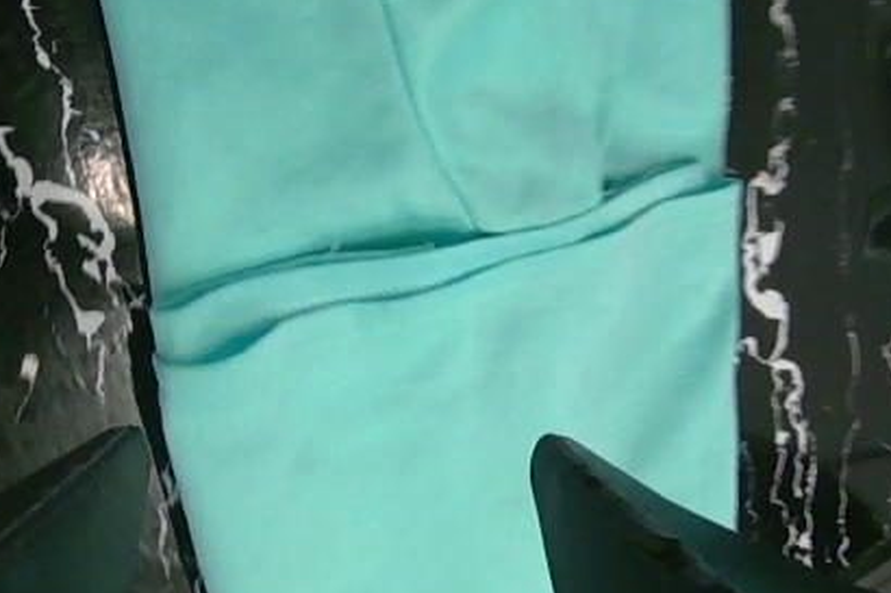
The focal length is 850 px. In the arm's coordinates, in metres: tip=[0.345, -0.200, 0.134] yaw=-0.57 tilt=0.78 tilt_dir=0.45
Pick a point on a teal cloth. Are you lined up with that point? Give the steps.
Teal cloth: pixel (422, 44)
Spot straight below the gripper: (171, 337)
Offset right in the image ~ 0.081 m
Offset up in the image ~ 0.084 m
Image right, in the arm's axes = (cos(yaw), sin(yaw)) = (cos(-0.57), sin(-0.57)) = (0.842, -0.540)
Image up, in the arm's axes = (-sin(yaw), cos(yaw)) = (0.540, 0.842)
Move = offset right * image right + offset up * image up = 0.081 * (0.842, -0.540) + 0.084 * (0.540, 0.842) = (0.114, 0.027) m
Goal = tip + move = (0.345, -0.200) + (0.114, 0.027) = (0.459, -0.173) m
Distance to move = sqrt(0.114**2 + 0.027**2) = 0.117 m
Lined up (within 0.02 m)? 0.117 >= 0.02, so no
